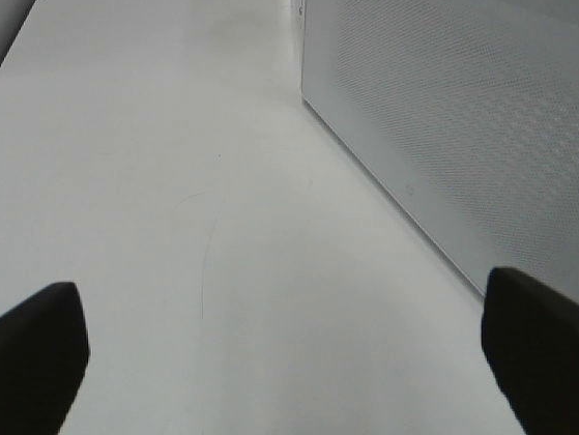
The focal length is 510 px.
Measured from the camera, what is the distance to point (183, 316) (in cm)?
38.7

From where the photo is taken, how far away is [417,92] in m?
0.374

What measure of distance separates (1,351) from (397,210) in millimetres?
396

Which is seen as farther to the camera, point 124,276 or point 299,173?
point 299,173

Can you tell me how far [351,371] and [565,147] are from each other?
199 mm

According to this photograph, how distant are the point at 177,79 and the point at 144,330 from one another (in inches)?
12.08

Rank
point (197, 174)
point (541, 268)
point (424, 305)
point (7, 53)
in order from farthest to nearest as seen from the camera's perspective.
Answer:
point (7, 53) > point (197, 174) > point (424, 305) > point (541, 268)

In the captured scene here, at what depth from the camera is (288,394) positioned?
0.354 metres

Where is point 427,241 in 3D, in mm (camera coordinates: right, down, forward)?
(117, 20, 436)

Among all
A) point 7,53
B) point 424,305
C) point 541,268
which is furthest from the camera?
point 7,53

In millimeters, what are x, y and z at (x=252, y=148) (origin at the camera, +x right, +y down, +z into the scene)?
(-37, -68, 503)

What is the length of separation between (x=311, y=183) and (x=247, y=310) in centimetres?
14.1

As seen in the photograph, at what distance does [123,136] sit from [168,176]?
7.6cm

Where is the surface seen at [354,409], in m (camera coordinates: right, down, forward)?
(0.043, 0.128, 0.349)

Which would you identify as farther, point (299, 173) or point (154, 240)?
point (299, 173)

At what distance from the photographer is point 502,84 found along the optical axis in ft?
0.994

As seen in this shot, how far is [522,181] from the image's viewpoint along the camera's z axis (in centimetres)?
31.7

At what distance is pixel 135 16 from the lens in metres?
0.652

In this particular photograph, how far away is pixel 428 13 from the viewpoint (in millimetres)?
334

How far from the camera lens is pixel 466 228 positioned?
15.14 inches

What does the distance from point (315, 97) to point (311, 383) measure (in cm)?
28.9

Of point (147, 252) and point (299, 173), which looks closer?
point (147, 252)

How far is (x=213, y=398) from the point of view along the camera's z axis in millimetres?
350
